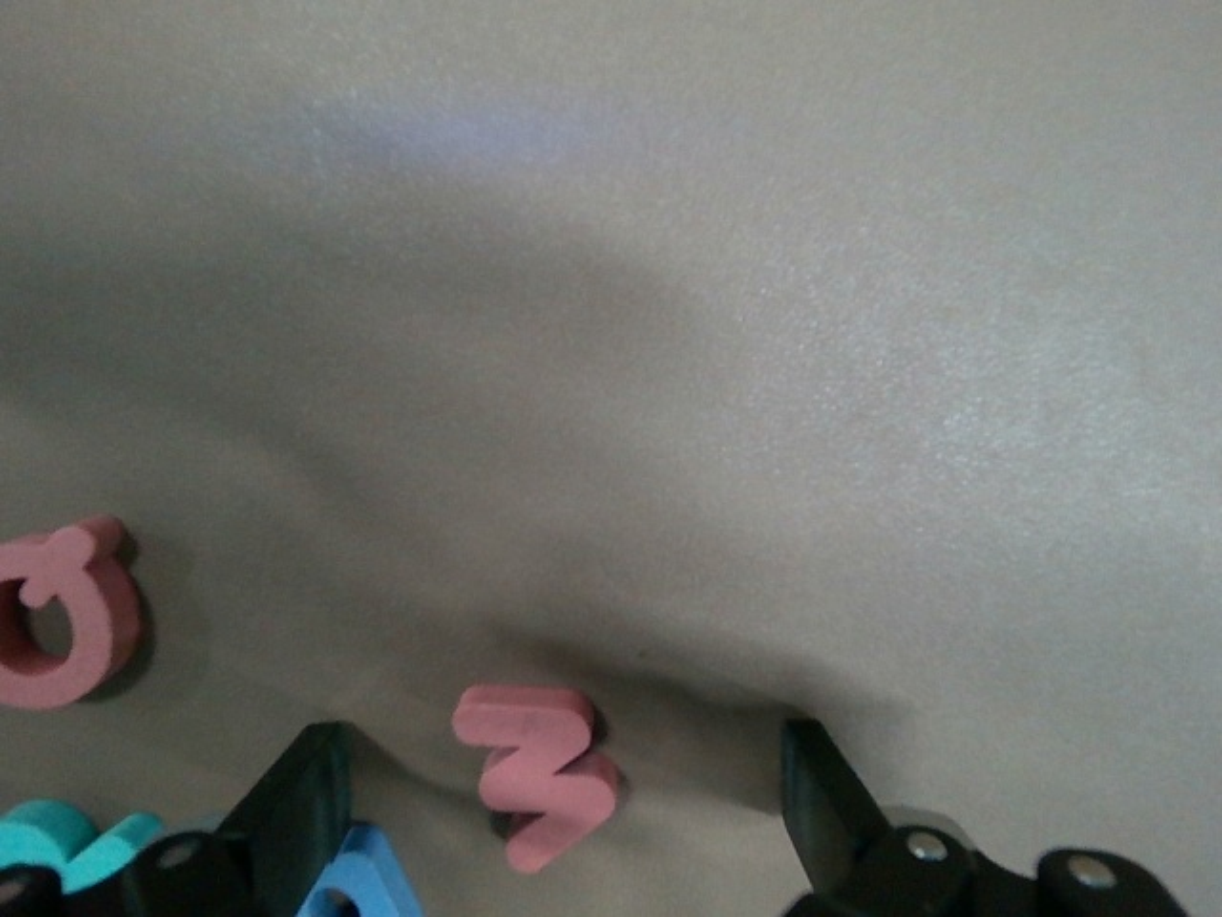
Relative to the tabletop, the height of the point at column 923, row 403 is 0.0cm.
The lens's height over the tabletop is 13.2cm.
